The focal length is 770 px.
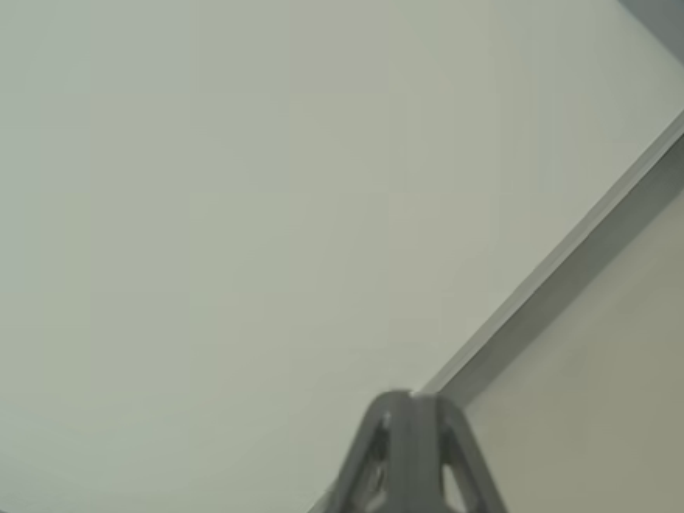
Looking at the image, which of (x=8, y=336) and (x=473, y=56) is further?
(x=8, y=336)

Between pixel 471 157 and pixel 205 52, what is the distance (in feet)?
0.916

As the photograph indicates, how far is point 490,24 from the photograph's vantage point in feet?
2.437

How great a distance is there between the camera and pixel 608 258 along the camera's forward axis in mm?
878

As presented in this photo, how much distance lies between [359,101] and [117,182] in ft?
0.846

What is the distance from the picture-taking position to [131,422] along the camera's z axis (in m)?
0.940

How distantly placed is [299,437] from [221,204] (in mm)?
326

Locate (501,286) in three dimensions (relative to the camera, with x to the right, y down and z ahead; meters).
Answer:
(0.183, 0.036, 0.872)

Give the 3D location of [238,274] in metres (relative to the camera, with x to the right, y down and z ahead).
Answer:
(-0.113, 0.022, 0.852)

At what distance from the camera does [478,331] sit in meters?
0.898

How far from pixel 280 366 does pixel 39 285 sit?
279 millimetres

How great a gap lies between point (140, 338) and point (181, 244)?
0.132 m

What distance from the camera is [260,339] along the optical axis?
891 millimetres

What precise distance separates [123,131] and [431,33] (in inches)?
12.26

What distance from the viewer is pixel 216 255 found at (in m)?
0.840

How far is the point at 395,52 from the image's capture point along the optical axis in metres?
0.751

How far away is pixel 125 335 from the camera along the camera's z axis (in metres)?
0.882

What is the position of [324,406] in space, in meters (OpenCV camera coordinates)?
(-0.023, 0.189, 0.941)

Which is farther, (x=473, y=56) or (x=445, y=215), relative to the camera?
(x=445, y=215)

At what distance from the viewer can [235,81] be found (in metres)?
0.760
